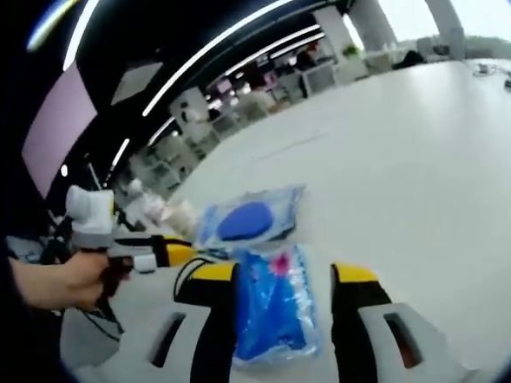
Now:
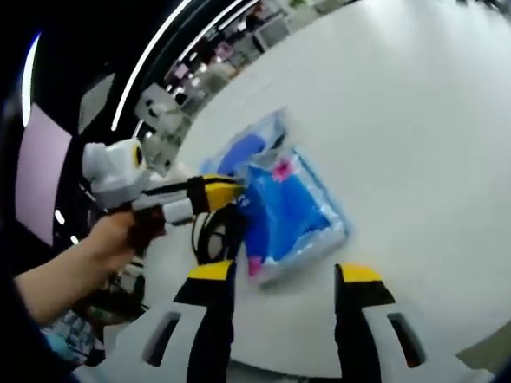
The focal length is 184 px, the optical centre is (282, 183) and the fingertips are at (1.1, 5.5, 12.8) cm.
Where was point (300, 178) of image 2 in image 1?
[293, 283]
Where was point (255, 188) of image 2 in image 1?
[246, 279]
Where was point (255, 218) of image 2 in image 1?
[241, 306]
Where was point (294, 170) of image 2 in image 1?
[291, 268]
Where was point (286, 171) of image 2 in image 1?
[284, 267]
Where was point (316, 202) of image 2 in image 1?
[299, 313]
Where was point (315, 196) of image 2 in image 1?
[300, 306]
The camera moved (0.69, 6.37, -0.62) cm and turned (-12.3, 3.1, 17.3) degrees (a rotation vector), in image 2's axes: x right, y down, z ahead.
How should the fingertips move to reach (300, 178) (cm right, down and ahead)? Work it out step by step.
Match in image 1: (293, 283)
Lens distortion: too large to triangulate
Depth by eye ≈ 18.7 cm
Right of the camera = (x - centre x) * depth / focal length = (300 - 282) * 18.7 / 184 = 1.8 cm
Down from the camera = (y - centre y) * depth / focal length = (178 - 183) * 18.7 / 184 = -0.5 cm
Offset = (right, down, depth) - fingertips = (1.8, -0.5, 18.7) - (1.1, 5.5, 12.8) = (0.7, -6.0, 5.9) cm
Between the fingers? no
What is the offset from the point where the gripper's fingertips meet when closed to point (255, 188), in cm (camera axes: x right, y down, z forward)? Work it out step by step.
Match in image 1: (246, 279)
Lens distortion: too large to triangulate
Depth by eye ≈ 18.8 cm
Right of the camera = (x - centre x) * depth / focal length = (255 - 282) * 18.8 / 184 = -2.8 cm
Down from the camera = (y - centre y) * depth / focal length = (188 - 183) * 18.8 / 184 = 0.5 cm
Offset = (right, down, depth) - fingertips = (-2.8, 0.5, 18.8) - (1.1, 5.5, 12.8) = (-3.9, -5.0, 6.0) cm
Between the fingers? no
